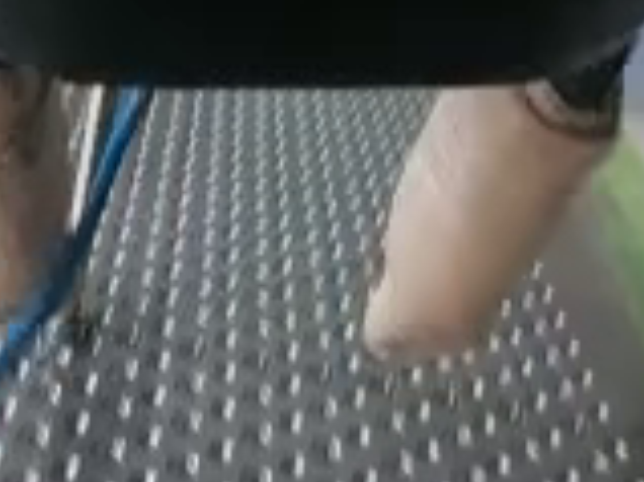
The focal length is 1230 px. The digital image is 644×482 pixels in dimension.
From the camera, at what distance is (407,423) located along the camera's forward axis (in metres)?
0.370

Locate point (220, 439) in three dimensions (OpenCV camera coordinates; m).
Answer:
(-0.028, 0.054, 0.337)

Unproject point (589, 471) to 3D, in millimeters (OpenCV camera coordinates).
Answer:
(76, 66, 370)

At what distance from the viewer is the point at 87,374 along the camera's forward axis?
0.350 metres

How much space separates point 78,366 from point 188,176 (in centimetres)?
16.0

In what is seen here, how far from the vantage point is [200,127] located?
55.3 centimetres

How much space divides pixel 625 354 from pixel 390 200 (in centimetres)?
12.2

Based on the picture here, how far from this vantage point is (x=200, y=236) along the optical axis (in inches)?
17.78

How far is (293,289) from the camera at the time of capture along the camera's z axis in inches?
16.93

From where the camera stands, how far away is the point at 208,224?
0.462 m

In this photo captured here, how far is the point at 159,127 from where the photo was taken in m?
0.542

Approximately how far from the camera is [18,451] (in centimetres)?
31.1

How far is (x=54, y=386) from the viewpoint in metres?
0.341

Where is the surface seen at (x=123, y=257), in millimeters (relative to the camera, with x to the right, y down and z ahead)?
(-68, 6, 422)

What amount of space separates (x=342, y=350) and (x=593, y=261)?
6.26 inches

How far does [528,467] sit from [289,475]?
0.236 feet

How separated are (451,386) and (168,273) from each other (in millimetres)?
103
